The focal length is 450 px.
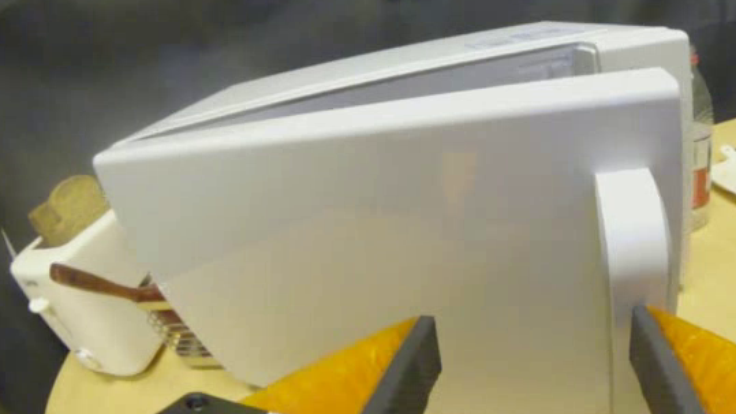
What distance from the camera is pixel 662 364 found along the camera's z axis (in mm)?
94

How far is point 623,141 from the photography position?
128mm

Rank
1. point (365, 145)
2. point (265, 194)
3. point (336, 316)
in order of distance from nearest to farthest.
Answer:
point (365, 145) → point (265, 194) → point (336, 316)

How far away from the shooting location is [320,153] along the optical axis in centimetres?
17.1

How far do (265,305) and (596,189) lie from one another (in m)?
0.195

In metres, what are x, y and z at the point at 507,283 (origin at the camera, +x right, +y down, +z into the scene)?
(0.058, 0.039, 0.180)

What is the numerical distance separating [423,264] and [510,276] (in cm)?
3.7

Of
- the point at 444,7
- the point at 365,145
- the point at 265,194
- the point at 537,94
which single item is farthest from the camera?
the point at 444,7

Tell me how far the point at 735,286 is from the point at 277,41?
73.5cm

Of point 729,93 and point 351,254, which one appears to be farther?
point 729,93

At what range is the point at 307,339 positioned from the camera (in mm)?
259

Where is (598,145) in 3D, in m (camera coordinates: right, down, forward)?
(0.078, -0.023, 0.132)

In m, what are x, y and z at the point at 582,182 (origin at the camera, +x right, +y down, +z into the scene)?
(0.076, -0.009, 0.142)

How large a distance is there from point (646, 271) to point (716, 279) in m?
0.326

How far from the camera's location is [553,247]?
161 millimetres

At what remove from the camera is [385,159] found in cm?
16.3

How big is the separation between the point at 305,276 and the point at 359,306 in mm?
32

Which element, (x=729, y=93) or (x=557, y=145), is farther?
(x=729, y=93)

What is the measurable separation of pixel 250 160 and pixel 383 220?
64mm

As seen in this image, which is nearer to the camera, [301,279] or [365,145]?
[365,145]

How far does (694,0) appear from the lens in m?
0.615

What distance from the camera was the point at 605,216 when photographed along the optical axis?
128 millimetres

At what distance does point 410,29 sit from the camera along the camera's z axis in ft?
2.225
